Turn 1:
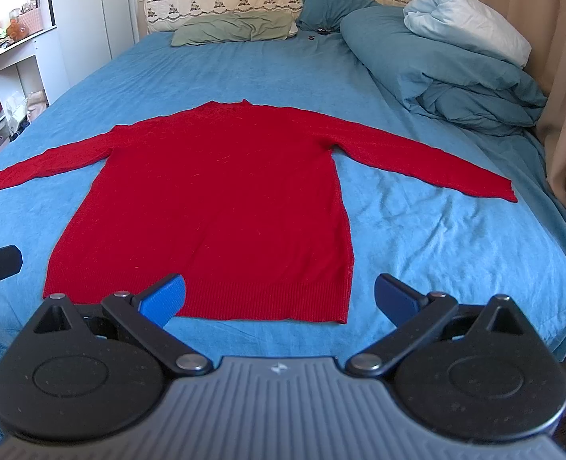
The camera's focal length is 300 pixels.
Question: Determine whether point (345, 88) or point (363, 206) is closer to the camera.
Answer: point (363, 206)

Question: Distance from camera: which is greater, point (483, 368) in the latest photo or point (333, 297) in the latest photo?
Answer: point (333, 297) in the latest photo

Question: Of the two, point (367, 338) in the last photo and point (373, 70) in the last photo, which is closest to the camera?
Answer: point (367, 338) in the last photo

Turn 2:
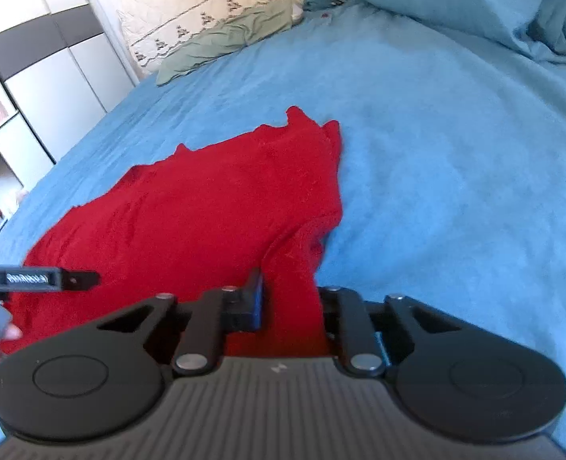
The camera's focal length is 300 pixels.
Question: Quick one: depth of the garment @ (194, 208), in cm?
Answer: 20.0

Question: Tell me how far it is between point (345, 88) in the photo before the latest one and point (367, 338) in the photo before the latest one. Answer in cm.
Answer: 75.1

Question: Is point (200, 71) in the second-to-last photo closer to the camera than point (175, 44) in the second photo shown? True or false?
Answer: True.

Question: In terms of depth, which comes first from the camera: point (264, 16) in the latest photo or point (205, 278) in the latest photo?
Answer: point (205, 278) in the latest photo

